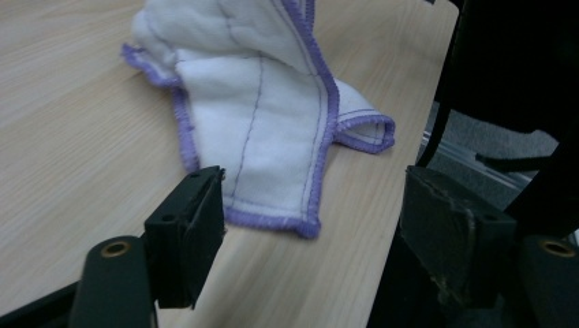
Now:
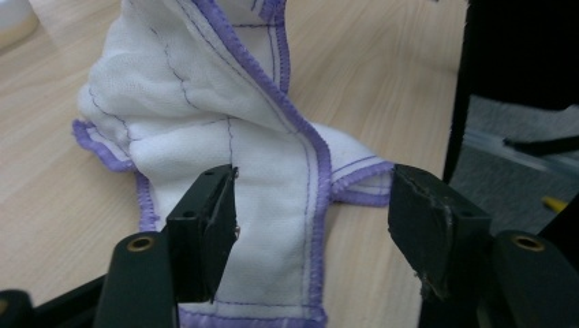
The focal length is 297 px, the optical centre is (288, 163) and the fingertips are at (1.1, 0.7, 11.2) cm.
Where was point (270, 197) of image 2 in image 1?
[287, 125]
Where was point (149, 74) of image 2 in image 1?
[200, 8]
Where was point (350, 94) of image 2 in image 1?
[354, 63]
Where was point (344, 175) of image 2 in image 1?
[348, 119]
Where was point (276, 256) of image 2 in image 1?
[285, 170]
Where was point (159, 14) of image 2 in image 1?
out of view
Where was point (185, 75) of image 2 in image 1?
[231, 13]
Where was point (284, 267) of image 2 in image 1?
[290, 180]
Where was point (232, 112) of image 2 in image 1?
[267, 49]
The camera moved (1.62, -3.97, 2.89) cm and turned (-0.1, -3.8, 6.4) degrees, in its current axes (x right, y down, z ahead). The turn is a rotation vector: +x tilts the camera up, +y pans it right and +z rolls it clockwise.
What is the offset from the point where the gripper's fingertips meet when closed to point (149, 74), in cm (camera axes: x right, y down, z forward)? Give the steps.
Same point in image 1: (200, 8)
Lens distortion: small
Corrected for the turn = (200, 8) rotated by (0.1, 3.8, -6.4) degrees = (205, 20)
Disparity in x = 205 − 149 = 56 px
Pixels from centre = 205 − 288 = -83 px
Depth = (focal length × move right − pixels from centre × move ahead) / disparity = (297 × 1.62 − (-83) × 2.89) / 56 = (481.14 − (-239.87)) / 56 = 721.01 / 56 = 12.9 cm
Right of the camera = (x − centre x) × depth / focal length = (149 − 288) × 12.9 / 297 = -6.0 cm
Down from the camera = (y − centre y) × depth / focal length = (74 − 163) × 12.9 / 297 = -3.9 cm
Offset = (right, down, depth) − fingertips = (-6.0, -3.9, 12.9) − (1.1, 0.7, 11.2) = (-7.1, -4.6, 1.7) cm
Between the fingers? no
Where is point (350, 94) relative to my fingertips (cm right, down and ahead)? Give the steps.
Same point in image 1: (354, 63)
Lens distortion: small
Corrected for the turn = (354, 63) rotated by (0.1, 3.8, -6.4) degrees = (363, 53)
Disparity in y = 53 − 94 = -41 px
Pixels from centre = 53 − 163 = -110 px
Depth = (focal length × move down − pixels from centre × move ahead) / disparity = (297 × (-3.97) − (-110) × 2.89) / (-41) = (-1179.09 − (-317.9)) / (-41) = -861.19 / (-41) = 21.0 cm
Right of the camera = (x − centre x) × depth / focal length = (350 − 288) × 21.0 / 297 = 4.4 cm
Down from the camera = (y − centre y) × depth / focal length = (94 − 163) × 21.0 / 297 = -4.9 cm
Offset = (right, down, depth) − fingertips = (4.4, -4.9, 21.0) − (1.1, 0.7, 11.2) = (3.3, -5.6, 9.8) cm
Between the fingers? no
